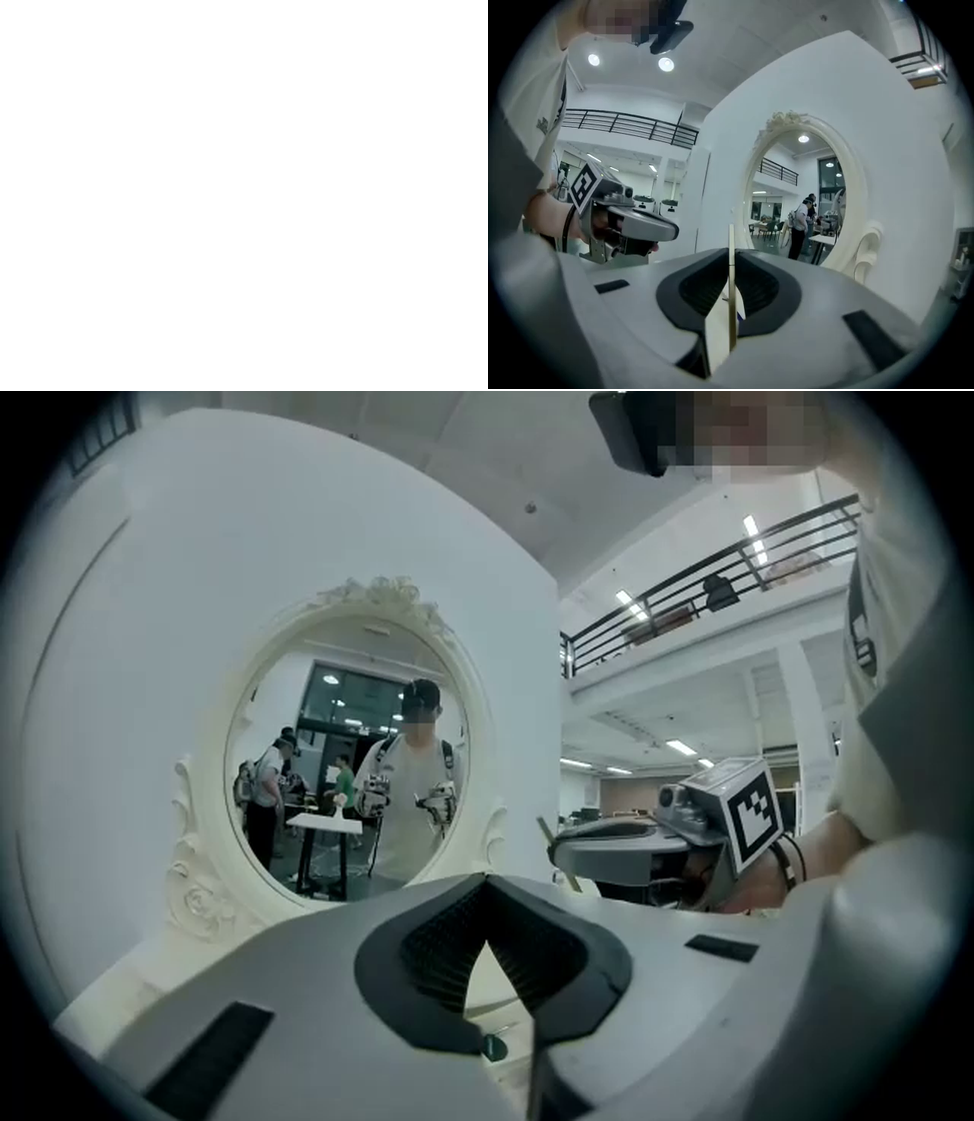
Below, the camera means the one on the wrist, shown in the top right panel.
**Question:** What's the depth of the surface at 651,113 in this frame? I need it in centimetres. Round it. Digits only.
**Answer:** 301

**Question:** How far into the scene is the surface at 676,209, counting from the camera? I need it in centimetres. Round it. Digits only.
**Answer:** 258

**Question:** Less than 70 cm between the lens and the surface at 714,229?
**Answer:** no

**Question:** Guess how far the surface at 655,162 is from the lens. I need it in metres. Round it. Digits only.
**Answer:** 3.63

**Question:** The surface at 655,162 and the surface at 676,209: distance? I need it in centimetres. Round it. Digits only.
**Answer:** 232

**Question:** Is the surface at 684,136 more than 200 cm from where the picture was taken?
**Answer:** yes

